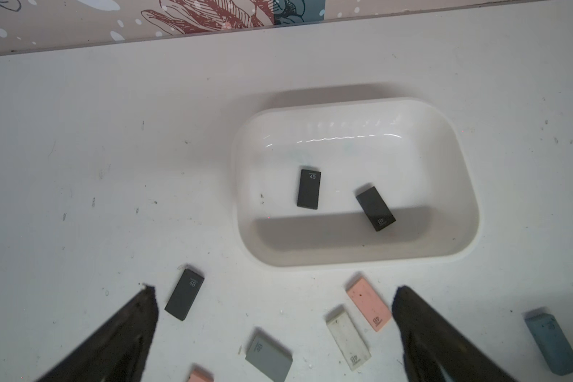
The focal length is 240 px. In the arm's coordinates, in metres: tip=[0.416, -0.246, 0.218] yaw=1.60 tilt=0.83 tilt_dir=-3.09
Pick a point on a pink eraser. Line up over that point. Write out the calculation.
Pink eraser: pixel (363, 295)
Going straight down, the gripper lands at: (275, 272)
Offset right in the picture ≈ 0.095 m
Offset up in the picture ≈ -0.022 m
Picture right, in the arm's axes = (cos(yaw), sin(yaw)) = (cos(1.60), sin(1.60)) = (-0.029, 1.000)
Picture up, in the arm's axes = (-sin(yaw), cos(yaw)) = (-1.000, -0.029)
Move = offset right × picture right + offset up × picture up = 0.095 × (-0.029, 1.000) + (-0.022) × (-1.000, -0.029) = (0.019, 0.096) m
Target = tip + move = (0.416, -0.246) + (0.019, 0.096) = (0.435, -0.150) m
Distance to move = √(0.019² + 0.096²) = 0.098 m
Lined up to begin with (within 0.02 m)? 0.098 ≥ 0.02, so no
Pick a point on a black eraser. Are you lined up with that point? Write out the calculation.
Black eraser: pixel (375, 207)
Going straight down, the gripper lands at: (275, 272)
Offset right in the picture ≈ 0.120 m
Offset up in the picture ≈ 0.067 m
Picture right, in the arm's axes = (cos(yaw), sin(yaw)) = (cos(1.60), sin(1.60)) = (-0.029, 1.000)
Picture up, in the arm's axes = (-sin(yaw), cos(yaw)) = (-1.000, -0.029)
Move = offset right × picture right + offset up × picture up = 0.120 × (-0.029, 1.000) + 0.067 × (-1.000, -0.029) = (-0.070, 0.118) m
Target = tip + move = (0.416, -0.246) + (-0.070, 0.118) = (0.346, -0.128) m
Distance to move = √((-0.070)² + 0.118²) = 0.137 m
Lined up (within 0.02 m)? 0.137 ≥ 0.02, so no
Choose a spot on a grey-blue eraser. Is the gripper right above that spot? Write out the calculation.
Grey-blue eraser: pixel (543, 326)
Going straight down, the gripper lands at: (275, 272)
Offset right in the picture ≈ 0.274 m
Offset up in the picture ≈ -0.049 m
Picture right, in the arm's axes = (cos(yaw), sin(yaw)) = (cos(1.60), sin(1.60)) = (-0.029, 1.000)
Picture up, in the arm's axes = (-sin(yaw), cos(yaw)) = (-1.000, -0.029)
Move = offset right × picture right + offset up × picture up = 0.274 × (-0.029, 1.000) + (-0.049) × (-1.000, -0.029) = (0.041, 0.275) m
Target = tip + move = (0.416, -0.246) + (0.041, 0.275) = (0.457, 0.029) m
Distance to move = √(0.041² + 0.275²) = 0.278 m
Lined up (within 0.02 m)? 0.278 ≥ 0.02, so no
